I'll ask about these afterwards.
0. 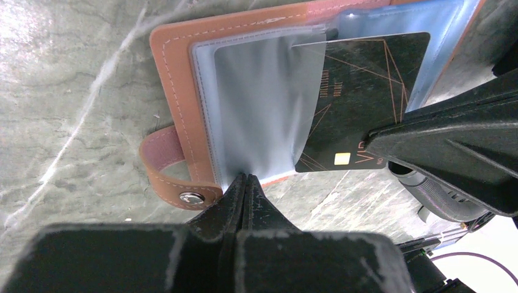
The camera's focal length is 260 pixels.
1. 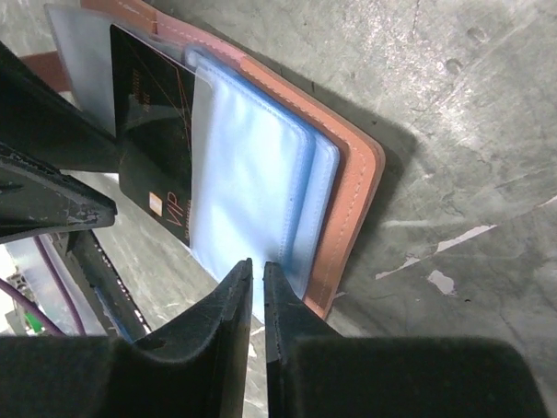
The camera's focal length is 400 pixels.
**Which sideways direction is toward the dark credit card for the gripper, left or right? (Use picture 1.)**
left

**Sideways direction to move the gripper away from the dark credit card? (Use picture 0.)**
left

